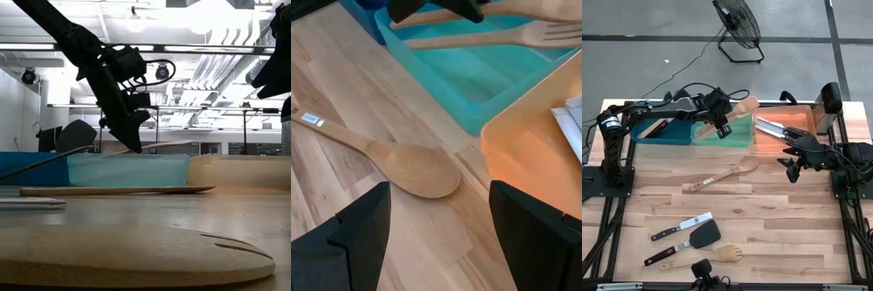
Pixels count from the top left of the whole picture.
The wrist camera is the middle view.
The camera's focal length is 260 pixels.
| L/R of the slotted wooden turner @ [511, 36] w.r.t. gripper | Right |
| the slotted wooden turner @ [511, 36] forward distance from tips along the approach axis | 25cm |
